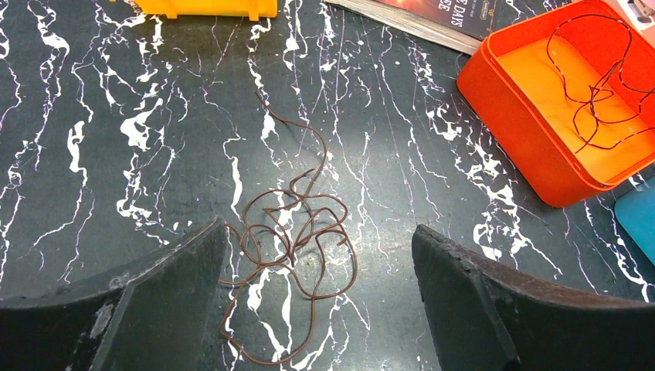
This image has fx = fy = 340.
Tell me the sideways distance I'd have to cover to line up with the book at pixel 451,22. 0.156 metres right
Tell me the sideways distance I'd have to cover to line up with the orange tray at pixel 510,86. 0.184 metres right
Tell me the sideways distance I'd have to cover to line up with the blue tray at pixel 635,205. 0.310 metres right
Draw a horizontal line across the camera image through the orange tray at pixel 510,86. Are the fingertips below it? yes
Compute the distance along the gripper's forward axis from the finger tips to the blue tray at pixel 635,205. 0.113 metres
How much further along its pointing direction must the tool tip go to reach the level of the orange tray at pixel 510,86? 0.196 metres
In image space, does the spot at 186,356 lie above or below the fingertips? below
